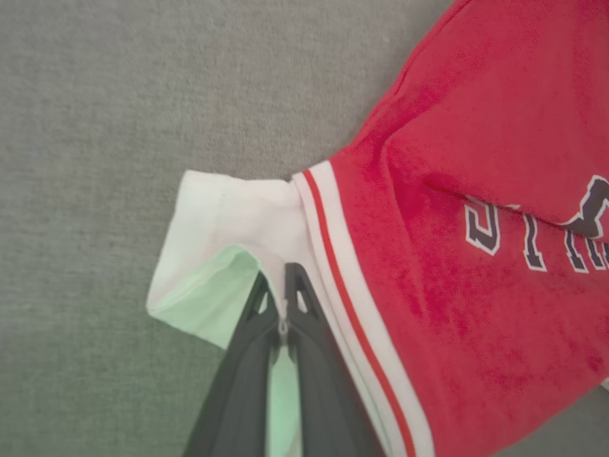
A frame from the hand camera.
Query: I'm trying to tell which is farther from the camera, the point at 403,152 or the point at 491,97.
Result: the point at 491,97
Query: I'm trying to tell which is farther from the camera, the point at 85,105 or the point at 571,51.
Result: the point at 571,51
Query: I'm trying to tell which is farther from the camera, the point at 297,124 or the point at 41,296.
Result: the point at 297,124
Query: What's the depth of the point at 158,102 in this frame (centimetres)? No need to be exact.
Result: 13 centimeters
